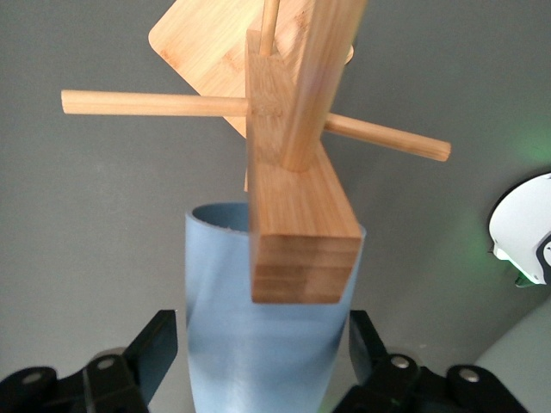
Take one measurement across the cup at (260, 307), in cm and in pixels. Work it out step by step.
Actual size ≈ 6.8 cm
Opposite edges: (186, 307), (349, 307)
Size in pixels = 349 − 186 = 163 px
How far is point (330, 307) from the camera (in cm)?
12.3
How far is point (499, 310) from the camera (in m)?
0.67
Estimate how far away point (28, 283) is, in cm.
53.4
